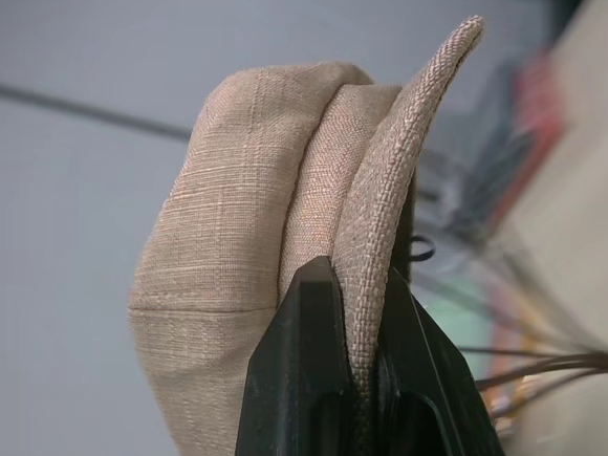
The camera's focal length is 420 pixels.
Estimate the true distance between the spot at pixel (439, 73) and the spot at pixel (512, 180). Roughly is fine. 55 cm.
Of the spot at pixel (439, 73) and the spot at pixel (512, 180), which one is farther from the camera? The spot at pixel (512, 180).
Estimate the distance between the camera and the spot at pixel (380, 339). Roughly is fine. 7 cm.
